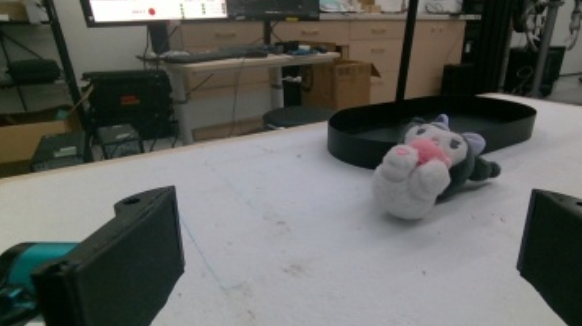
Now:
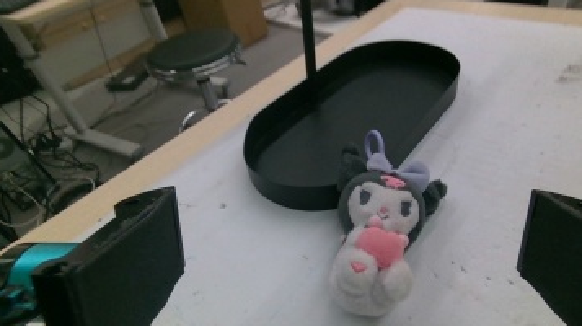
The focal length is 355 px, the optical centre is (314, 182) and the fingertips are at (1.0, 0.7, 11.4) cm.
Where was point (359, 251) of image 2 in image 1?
[405, 145]
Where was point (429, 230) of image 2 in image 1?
[476, 195]
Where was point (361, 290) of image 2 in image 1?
[400, 172]
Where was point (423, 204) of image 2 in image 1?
[471, 153]
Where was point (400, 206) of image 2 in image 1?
[450, 141]
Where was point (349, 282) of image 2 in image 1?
[391, 162]
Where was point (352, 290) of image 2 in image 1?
[392, 171]
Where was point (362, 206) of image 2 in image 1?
[417, 135]
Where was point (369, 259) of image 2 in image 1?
[412, 151]
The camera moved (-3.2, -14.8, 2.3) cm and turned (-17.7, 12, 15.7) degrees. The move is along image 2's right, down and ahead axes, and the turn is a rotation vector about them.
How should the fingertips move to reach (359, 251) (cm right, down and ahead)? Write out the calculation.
Match in image 1: (405, 145)
Lens distortion: small
Without the rotation = (405, 145) rotated by (17.7, -12, -15.7) degrees = (304, 15)
Parallax in y = 15 − 251 = -236 px
Pixels from centre = 15 − 182 = -167 px
Depth = (focal length × move down − pixels from centre × move ahead) ÷ parallax = (355 × (-14.8) − (-167) × 2.3) ÷ (-236) = (-5254 − (-384.1)) ÷ (-236) = -4869.9 ÷ (-236) = 20.6 cm
Right of the camera = (x − centre x) × depth ÷ focal length = (359 − 314) × 20.6 ÷ 355 = 2.6 cm
Down from the camera = (y − centre y) × depth ÷ focal length = (251 − 182) × 20.6 ÷ 355 = 4.0 cm
Offset = (right, down, depth) − fingertips = (2.6, 4.0, 20.6) − (1.0, 0.7, 11.4) = (1.6, 3.3, 9.2) cm
Between the fingers? no
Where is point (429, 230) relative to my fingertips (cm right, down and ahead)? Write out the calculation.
Match in image 1: (476, 195)
Lens distortion: small
Without the rotation = (476, 195) rotated by (17.7, -12, -15.7) degrees = (382, 52)
Parallax in y = 52 − 230 = -178 px
Pixels from centre = 52 − 182 = -130 px
Depth = (focal length × move down − pixels from centre × move ahead) ÷ parallax = (355 × (-14.8) − (-130) × 2.3) ÷ (-178) = (-5254 − (-299)) ÷ (-178) = -4955 ÷ (-178) = 27.8 cm
Right of the camera = (x − centre x) × depth ÷ focal length = (429 − 314) × 27.8 ÷ 355 = 9.0 cm
Down from the camera = (y − centre y) × depth ÷ focal length = (230 − 182) × 27.8 ÷ 355 = 3.8 cm
Offset = (right, down, depth) − fingertips = (9.0, 3.8, 27.8) − (1.0, 0.7, 11.4) = (8.0, 3.1, 16.4) cm
Between the fingers? no
